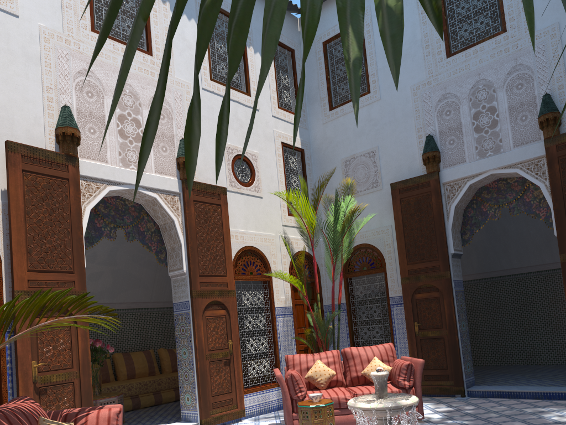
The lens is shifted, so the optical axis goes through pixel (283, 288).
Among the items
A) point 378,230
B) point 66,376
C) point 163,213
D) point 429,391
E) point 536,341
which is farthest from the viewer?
point 536,341

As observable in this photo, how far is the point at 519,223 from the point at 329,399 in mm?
4705

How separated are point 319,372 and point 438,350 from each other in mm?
1636

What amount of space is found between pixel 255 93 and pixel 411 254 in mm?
2739

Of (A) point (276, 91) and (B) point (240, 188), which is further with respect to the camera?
(A) point (276, 91)

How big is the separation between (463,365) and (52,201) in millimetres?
4353

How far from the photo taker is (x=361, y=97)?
20.2 ft

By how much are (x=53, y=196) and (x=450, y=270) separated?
403 cm

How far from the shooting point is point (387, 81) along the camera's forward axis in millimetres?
5925

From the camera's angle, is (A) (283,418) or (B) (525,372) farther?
(B) (525,372)

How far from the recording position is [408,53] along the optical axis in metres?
5.74

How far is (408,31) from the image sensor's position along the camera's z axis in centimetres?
574

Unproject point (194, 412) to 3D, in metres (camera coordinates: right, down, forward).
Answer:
(-0.87, 1.22, 4.78)

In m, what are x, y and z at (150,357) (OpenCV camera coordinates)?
(-1.86, 0.96, 6.81)

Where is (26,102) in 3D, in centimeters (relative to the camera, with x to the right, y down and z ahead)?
(-206, -149, 388)

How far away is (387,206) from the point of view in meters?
5.92

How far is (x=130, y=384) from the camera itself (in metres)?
6.02

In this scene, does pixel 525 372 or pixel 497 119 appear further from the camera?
pixel 525 372

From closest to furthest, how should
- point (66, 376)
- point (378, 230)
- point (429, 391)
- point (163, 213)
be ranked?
point (66, 376) → point (163, 213) → point (429, 391) → point (378, 230)

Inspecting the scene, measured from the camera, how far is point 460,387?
207 inches

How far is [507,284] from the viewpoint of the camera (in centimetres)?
717

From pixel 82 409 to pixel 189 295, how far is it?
6.10ft

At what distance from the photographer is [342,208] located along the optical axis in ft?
18.0
